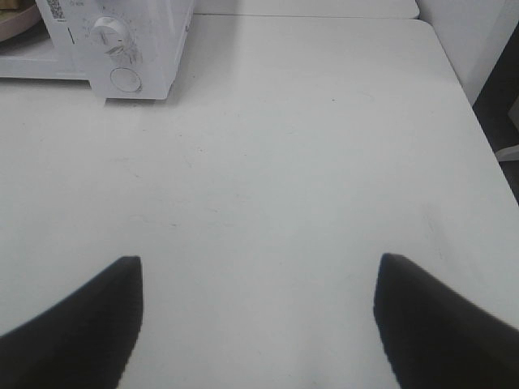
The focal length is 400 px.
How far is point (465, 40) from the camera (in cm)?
58.2
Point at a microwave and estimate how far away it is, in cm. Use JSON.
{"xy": [122, 44], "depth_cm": 44.5}
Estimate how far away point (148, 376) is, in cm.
32.3
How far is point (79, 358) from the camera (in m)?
0.08
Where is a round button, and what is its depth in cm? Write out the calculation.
Pixel: (125, 79)
Edge pixels: (111, 80), (140, 80)
Size in the image = 140 - 111 = 29 px
Physical size ≈ 3.6 cm
Distance from the camera = focal length · physical size / size in the image = 400 · 3.6 / 29 = 49.7 cm
